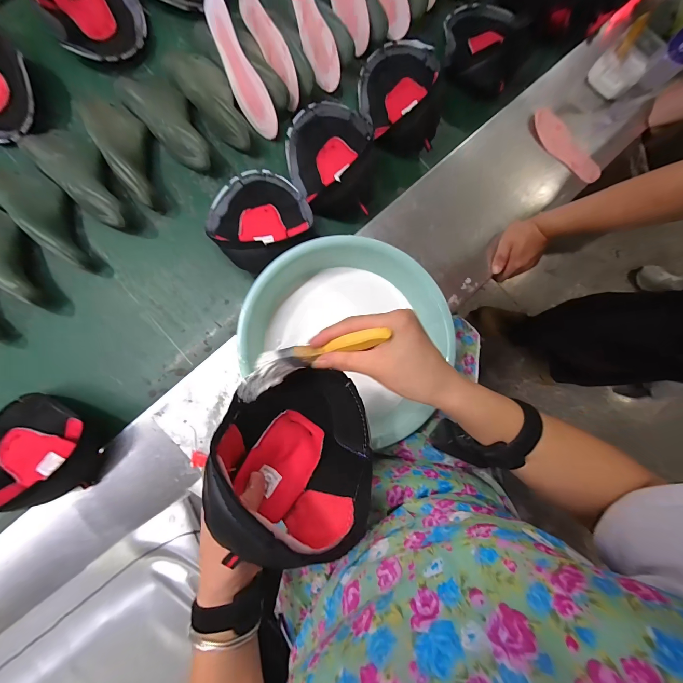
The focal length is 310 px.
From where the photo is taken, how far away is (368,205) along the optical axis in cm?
58.6

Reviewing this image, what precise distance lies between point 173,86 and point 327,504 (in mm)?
777

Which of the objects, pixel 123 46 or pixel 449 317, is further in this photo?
pixel 123 46

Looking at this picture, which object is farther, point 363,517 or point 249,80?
point 249,80

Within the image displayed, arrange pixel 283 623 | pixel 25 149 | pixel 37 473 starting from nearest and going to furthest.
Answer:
pixel 283 623 < pixel 37 473 < pixel 25 149

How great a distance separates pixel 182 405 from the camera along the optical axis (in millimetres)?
519

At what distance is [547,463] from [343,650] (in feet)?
0.787

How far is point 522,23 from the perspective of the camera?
61.2 cm

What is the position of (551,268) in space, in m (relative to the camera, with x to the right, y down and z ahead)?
(0.917, -0.318, 1.336)

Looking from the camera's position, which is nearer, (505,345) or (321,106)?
(321,106)

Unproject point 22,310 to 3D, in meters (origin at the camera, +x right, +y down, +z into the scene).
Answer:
(-0.560, -0.055, 0.537)

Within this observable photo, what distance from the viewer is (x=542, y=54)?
682mm

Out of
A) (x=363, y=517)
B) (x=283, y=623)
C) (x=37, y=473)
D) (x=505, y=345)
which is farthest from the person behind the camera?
(x=505, y=345)

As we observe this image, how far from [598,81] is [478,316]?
0.808 metres

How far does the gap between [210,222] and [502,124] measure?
613 mm

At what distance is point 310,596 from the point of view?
35.3cm

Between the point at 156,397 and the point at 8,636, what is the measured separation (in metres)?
0.394

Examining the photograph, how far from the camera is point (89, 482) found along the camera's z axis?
1.580 feet

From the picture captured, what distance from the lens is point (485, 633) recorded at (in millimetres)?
174

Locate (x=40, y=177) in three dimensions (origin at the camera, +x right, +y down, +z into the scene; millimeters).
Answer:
(-504, -274, 512)

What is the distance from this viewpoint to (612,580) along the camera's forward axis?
0.177 metres

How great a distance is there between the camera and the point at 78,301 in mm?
544
